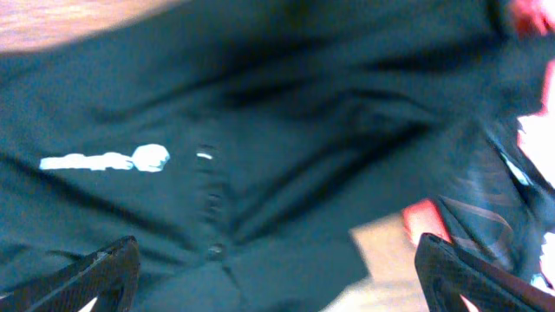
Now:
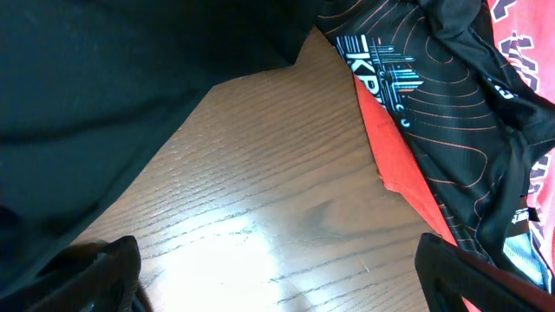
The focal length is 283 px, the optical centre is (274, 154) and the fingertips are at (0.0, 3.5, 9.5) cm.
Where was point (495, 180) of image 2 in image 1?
[514, 243]
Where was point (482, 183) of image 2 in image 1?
[502, 244]
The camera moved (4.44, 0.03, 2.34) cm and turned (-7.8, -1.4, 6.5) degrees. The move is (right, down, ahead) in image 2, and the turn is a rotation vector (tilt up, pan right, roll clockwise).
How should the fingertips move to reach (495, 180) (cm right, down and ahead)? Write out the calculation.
In image 1: (514, 243)
Lens distortion: small
Corrected for the turn = (514, 243) rotated by (7.8, 1.4, -6.5) degrees = (526, 176)
Parallax in x = 526 - 495 = 31 px
Pixels from centre = 526 - 274 = 252 px
Depth = (focal length * move right - pixels from centre * move ahead) / parallax = (283 * 4.44 - 252 * 2.34) / 31 = (1256.52 - 589.68) / 31 = 666.84 / 31 = 21.5 cm
Right of the camera: about 17.0 cm
Down from the camera: about 2.0 cm
Offset = (right, down, depth) - fingertips = (17.0, 2.0, 21.5) - (0.0, 3.5, 9.5) = (17.0, -1.5, 12.0) cm
Between the fingers? no
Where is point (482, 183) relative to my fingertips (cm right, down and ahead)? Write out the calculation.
In image 1: (502, 244)
Lens distortion: small
Corrected for the turn = (502, 244) rotated by (7.8, 1.4, -6.5) degrees = (514, 178)
Parallax in x = 514 - 482 = 32 px
Pixels from centre = 514 - 274 = 240 px
Depth = (focal length * move right - pixels from centre * move ahead) / parallax = (283 * 4.44 - 240 * 2.34) / 32 = (1256.52 - 561.6) / 32 = 694.92 / 32 = 21.7 cm
Right of the camera: about 16.1 cm
Down from the camera: about 2.2 cm
Offset = (right, down, depth) - fingertips = (16.1, 2.2, 21.7) - (0.0, 3.5, 9.5) = (16.1, -1.3, 12.2) cm
Between the fingers? no
